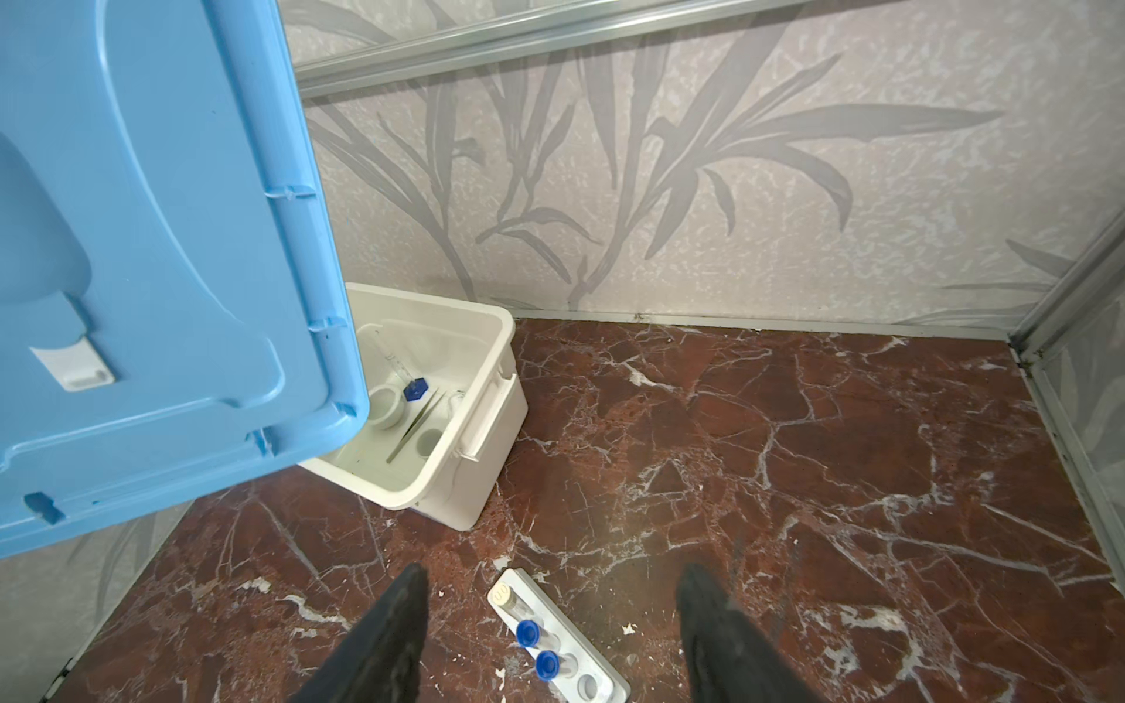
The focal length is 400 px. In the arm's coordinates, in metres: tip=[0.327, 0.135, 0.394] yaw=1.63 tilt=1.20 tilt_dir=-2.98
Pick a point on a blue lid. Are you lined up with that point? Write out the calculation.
Blue lid: at (181, 374)
Spot straight below the gripper: (646, 687)
Offset right in the picture: about -0.203 m
Offset up in the picture: about 0.108 m
Picture right, in the arm's axes = (cos(yaw), sin(yaw)) = (cos(1.63), sin(1.63)) = (-0.059, 0.998)
Picture up, in the arm's axes = (-sin(yaw), cos(yaw)) = (-0.998, -0.059)
Move = offset right * picture right + offset up * picture up = -0.203 * (-0.059, 0.998) + 0.108 * (-0.998, -0.059) = (-0.096, -0.209) m
New position = tip + move = (0.327, 0.135) + (-0.096, -0.209) = (0.231, -0.074) m
Length of the move = sqrt((-0.096)^2 + (-0.209)^2) = 0.230 m
Lined up (within 0.02 m)? 0.230 >= 0.02, so no
